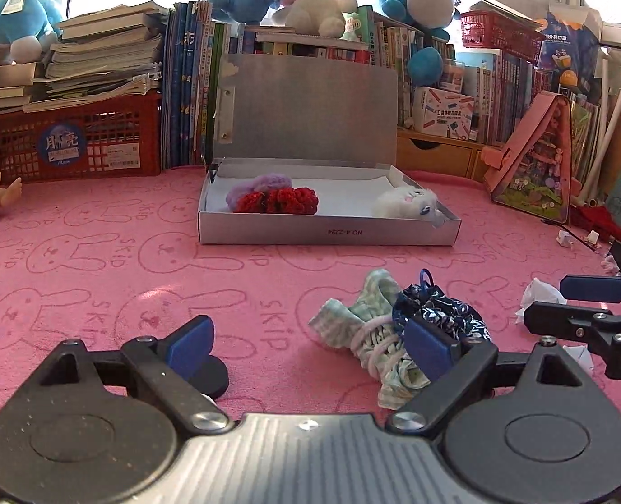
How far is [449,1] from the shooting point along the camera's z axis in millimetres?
544

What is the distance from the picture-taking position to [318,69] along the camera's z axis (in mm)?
532

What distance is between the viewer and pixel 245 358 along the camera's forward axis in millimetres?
215

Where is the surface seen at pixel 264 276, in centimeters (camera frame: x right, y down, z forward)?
(-4.1, 2.2, 29.9)

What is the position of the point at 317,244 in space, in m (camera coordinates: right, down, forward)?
(0.008, -0.008, 0.356)

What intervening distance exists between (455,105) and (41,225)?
2.436 feet

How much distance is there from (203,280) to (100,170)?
0.38m

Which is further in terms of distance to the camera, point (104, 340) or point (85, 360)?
point (104, 340)

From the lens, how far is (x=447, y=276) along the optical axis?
333mm

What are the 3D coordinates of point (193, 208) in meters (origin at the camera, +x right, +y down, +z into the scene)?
(-0.148, -0.054, 0.408)

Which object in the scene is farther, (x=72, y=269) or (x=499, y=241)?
(x=499, y=241)

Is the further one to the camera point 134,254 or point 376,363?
point 134,254

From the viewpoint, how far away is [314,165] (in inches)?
21.28

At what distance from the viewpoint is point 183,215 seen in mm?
390

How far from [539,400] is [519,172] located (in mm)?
627

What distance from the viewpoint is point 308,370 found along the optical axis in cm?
21.2

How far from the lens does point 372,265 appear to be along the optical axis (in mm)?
335

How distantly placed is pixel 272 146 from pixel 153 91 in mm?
225

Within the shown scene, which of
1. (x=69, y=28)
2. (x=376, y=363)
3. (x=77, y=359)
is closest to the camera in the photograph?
(x=77, y=359)

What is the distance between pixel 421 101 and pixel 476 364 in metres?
0.64

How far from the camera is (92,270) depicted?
0.27 m

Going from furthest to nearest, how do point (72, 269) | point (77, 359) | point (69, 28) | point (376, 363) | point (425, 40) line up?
point (425, 40), point (69, 28), point (72, 269), point (376, 363), point (77, 359)

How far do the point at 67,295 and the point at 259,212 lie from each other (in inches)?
8.27
